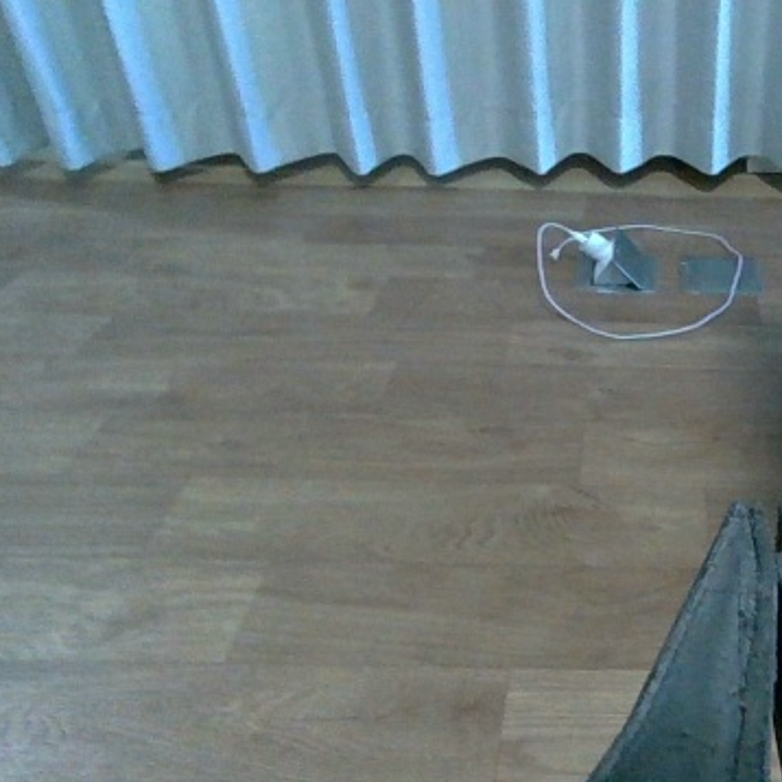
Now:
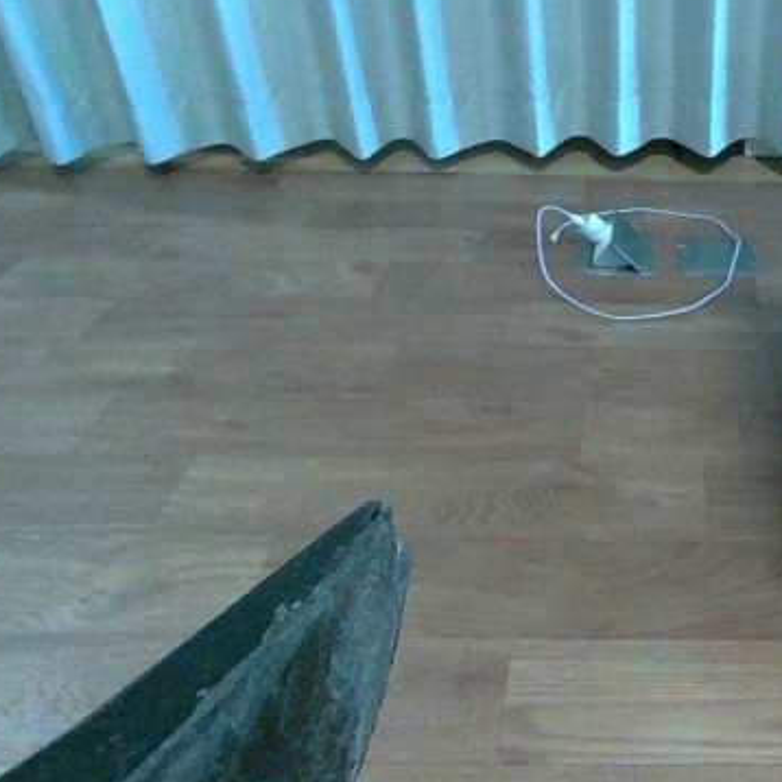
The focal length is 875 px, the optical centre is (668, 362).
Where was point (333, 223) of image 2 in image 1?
[332, 240]
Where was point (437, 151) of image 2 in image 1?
[438, 168]
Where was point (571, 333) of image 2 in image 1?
[571, 352]
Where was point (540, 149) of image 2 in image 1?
[541, 166]
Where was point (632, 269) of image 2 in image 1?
[633, 287]
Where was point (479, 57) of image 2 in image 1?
[481, 74]
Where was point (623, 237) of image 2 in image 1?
[624, 254]
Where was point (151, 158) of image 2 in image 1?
[158, 166]
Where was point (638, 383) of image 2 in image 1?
[639, 404]
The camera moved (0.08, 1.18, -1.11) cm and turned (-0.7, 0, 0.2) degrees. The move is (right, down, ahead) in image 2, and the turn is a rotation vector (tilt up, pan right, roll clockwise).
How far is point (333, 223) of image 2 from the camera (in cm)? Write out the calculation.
Match in image 1: (332, 240)
Lens distortion: small
Without the rotation = (332, 240) rotated by (0.7, 0, -0.2) degrees = (331, 230)
Parallax in y = 230 - 223 = 7 px, too small to triangulate
Estimated depth ~ 141.5 cm
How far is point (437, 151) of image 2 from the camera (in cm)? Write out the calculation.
Match in image 1: (438, 168)
Lens distortion: small
Without the rotation = (438, 168) rotated by (0.7, 0, -0.2) degrees = (437, 158)
Parallax in y = 158 - 151 = 7 px, too small to triangulate
Estimated depth ~ 157.6 cm
